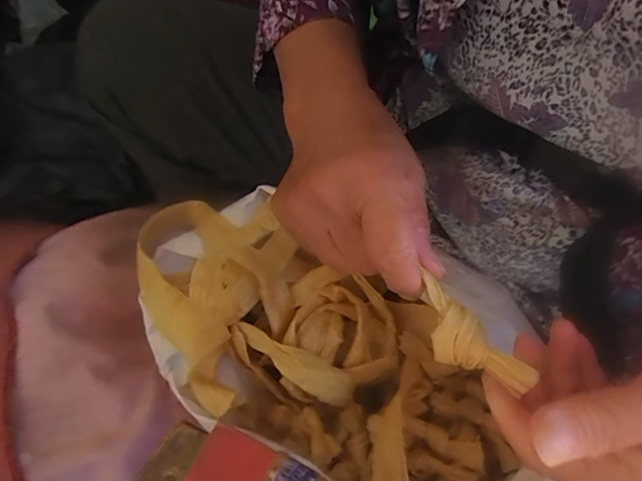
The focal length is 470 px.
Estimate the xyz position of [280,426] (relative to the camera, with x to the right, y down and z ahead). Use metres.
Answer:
(-0.038, 0.171, 0.431)

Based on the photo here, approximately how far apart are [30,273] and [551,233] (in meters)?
0.529

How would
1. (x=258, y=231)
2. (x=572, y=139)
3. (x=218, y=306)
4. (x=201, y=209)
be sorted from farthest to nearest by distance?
(x=201, y=209) > (x=218, y=306) > (x=258, y=231) > (x=572, y=139)

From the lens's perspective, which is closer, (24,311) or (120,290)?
(24,311)

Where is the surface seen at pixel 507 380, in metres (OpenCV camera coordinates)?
(0.086, 0.065, 0.215)

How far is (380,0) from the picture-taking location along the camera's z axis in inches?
13.07

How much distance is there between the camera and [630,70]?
0.220 meters

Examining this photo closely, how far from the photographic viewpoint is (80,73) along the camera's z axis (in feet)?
1.321

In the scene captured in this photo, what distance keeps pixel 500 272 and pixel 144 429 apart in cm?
43.2

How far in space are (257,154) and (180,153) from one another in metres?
0.070

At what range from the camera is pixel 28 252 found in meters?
0.569

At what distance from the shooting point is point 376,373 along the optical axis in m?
0.394

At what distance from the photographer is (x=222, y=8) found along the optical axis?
0.388 meters

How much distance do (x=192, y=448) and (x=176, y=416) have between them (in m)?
0.331

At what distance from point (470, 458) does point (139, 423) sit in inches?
14.55

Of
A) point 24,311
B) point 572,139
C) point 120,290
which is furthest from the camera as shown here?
point 120,290

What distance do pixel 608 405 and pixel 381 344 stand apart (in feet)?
0.741

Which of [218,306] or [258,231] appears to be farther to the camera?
[218,306]

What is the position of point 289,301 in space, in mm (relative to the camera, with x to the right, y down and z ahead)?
(-28, 54, 412)

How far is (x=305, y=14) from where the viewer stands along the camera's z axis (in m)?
0.300

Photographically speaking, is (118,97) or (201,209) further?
(201,209)

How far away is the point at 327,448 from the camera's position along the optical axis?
15.54 inches

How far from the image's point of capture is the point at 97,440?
0.511m
